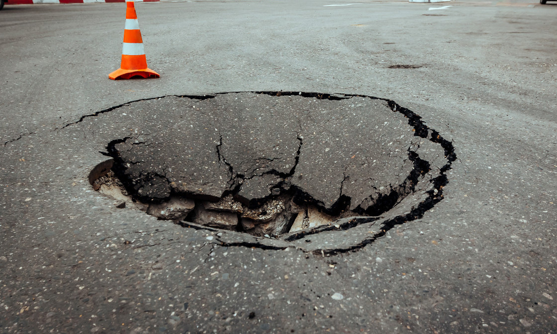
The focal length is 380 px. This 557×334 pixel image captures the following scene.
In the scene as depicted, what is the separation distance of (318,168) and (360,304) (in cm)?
192

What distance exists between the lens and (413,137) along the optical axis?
131 inches

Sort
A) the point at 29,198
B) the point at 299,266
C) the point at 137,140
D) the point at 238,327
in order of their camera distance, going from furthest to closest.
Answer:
the point at 137,140
the point at 29,198
the point at 299,266
the point at 238,327

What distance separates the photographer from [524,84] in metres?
4.74

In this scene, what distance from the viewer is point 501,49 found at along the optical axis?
6.57 m

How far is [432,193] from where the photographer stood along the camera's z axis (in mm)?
2568

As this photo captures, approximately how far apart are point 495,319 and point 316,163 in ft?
6.94

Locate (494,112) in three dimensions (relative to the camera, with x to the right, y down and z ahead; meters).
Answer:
(2.17, -0.55, 3.88)

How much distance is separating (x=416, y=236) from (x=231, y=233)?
1.02m

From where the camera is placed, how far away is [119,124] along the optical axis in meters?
3.52

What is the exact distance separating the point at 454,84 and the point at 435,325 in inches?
150

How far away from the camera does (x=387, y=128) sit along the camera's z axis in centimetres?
353

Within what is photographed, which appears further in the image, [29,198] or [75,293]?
[29,198]

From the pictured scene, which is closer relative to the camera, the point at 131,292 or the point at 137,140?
the point at 131,292

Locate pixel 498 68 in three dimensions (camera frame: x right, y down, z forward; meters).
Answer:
(3.10, -1.39, 5.41)

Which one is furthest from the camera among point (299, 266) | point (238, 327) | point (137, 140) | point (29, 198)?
point (137, 140)

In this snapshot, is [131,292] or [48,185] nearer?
[131,292]

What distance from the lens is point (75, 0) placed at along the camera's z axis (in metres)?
14.2

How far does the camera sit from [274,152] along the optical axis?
12.1 feet

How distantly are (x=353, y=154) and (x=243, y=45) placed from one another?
13.1ft

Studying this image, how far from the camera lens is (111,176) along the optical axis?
3.07 meters

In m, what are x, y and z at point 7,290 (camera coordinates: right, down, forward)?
(-1.22, 0.56, 1.73)

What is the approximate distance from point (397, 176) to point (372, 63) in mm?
3015
